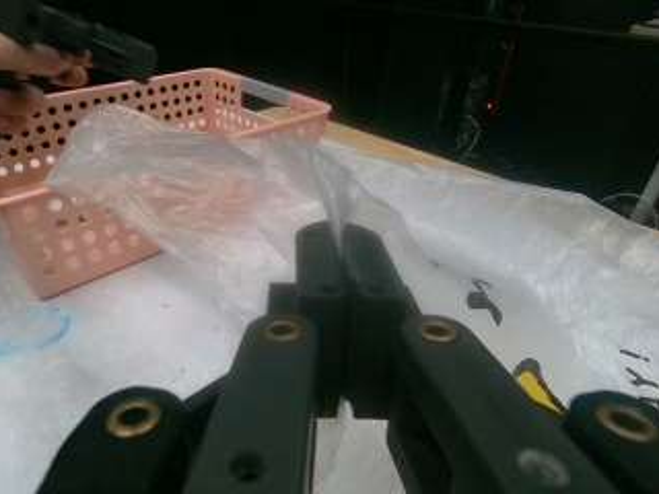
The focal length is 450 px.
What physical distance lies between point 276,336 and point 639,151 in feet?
5.728

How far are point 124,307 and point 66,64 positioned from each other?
0.567ft

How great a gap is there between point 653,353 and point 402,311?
0.256m

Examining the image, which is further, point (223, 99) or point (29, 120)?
point (223, 99)

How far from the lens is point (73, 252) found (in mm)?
293

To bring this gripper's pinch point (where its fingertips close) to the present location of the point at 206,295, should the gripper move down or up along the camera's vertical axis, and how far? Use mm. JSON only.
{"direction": "down", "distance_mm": 27}

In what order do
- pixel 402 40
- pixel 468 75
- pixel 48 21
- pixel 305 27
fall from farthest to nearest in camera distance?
pixel 468 75
pixel 402 40
pixel 305 27
pixel 48 21

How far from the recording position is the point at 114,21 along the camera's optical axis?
970 millimetres

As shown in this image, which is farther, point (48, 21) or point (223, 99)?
point (223, 99)

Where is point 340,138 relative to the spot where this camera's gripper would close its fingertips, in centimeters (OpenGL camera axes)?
(1.4, 15.2, -49.3)

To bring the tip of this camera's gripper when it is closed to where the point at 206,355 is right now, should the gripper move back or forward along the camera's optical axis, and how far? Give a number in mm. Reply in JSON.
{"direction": "forward", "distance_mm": 150}

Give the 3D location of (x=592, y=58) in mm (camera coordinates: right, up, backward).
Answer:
(860, 621, -1528)

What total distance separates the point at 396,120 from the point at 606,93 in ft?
2.292

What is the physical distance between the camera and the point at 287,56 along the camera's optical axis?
1.344 metres

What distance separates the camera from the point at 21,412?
0.223 m

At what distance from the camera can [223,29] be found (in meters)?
1.159

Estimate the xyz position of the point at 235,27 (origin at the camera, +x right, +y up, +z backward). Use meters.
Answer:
(-0.252, 0.589, -1.182)

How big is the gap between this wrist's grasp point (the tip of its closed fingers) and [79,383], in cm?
20.2

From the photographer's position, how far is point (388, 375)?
81 mm

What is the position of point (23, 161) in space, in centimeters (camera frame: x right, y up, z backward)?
(-29.9, 8.4, -41.5)

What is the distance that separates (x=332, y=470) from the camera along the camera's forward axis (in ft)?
0.663

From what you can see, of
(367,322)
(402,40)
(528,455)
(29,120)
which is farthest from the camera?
(402,40)

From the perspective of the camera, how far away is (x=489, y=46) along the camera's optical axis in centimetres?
180.3

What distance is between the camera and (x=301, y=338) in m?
0.070

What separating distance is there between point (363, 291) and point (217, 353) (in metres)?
0.206
